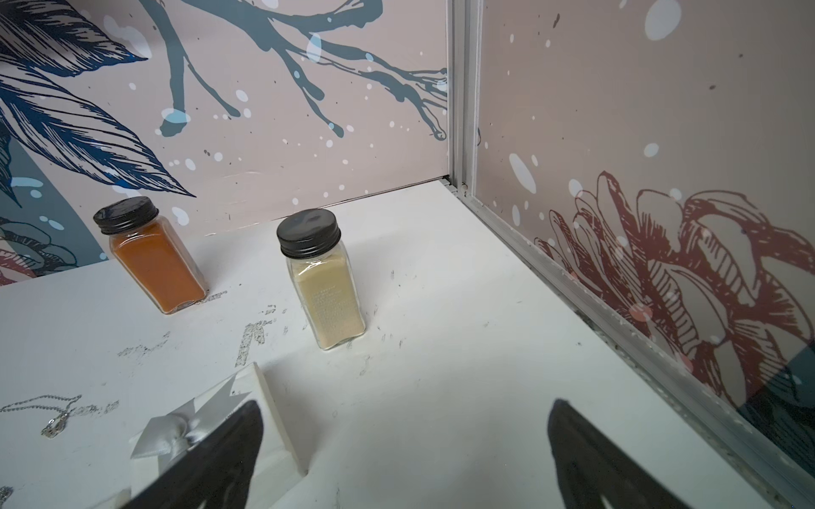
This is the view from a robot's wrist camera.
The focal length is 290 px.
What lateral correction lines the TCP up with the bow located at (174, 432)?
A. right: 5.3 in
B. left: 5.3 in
B
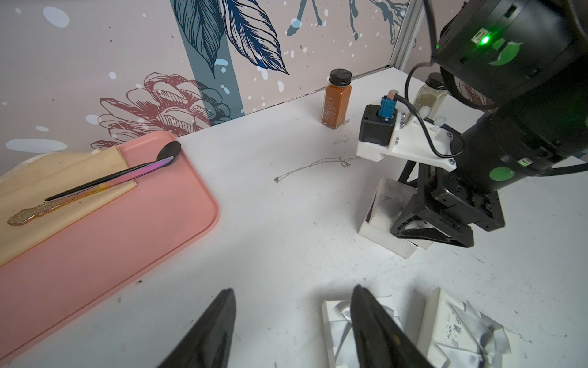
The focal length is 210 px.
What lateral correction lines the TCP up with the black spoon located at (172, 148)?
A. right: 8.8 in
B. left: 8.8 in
B
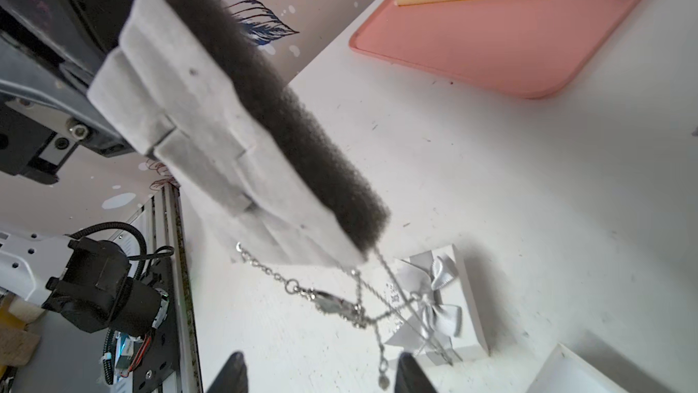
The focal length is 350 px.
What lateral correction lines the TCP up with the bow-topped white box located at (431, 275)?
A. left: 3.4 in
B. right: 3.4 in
B
